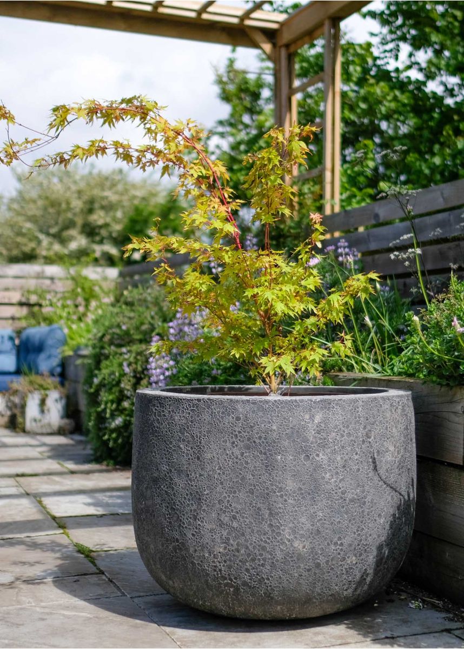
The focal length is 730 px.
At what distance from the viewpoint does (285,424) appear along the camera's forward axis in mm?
1995

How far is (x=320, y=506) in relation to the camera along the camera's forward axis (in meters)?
2.00

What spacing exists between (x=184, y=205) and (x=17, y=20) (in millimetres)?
10865

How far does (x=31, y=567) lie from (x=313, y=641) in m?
1.22

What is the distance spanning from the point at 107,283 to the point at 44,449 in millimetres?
3537

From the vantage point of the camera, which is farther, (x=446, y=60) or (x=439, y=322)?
(x=446, y=60)

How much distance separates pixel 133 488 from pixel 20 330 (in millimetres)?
6303

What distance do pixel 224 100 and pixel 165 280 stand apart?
293 inches

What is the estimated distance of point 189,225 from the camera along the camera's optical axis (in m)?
2.36

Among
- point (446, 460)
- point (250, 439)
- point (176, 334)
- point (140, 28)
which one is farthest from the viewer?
point (140, 28)

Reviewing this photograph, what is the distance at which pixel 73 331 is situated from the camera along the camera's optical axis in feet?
23.8

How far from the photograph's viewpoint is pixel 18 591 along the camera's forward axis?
7.98 ft

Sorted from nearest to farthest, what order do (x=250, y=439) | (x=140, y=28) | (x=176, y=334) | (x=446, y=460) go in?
(x=250, y=439), (x=446, y=460), (x=176, y=334), (x=140, y=28)

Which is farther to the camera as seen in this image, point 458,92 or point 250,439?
point 458,92

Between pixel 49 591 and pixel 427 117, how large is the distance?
6.23 meters

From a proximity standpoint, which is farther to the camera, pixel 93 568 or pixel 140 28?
pixel 140 28

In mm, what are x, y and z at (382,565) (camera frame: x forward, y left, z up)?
(2127, -441, -706)

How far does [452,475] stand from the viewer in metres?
2.37

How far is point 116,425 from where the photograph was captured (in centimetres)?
452

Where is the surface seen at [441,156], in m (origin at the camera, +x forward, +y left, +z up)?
(6.55, -1.89, 1.52)

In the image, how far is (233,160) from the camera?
841cm

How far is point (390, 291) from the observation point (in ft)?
13.2

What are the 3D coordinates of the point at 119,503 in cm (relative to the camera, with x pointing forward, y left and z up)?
(381, 59, -94)
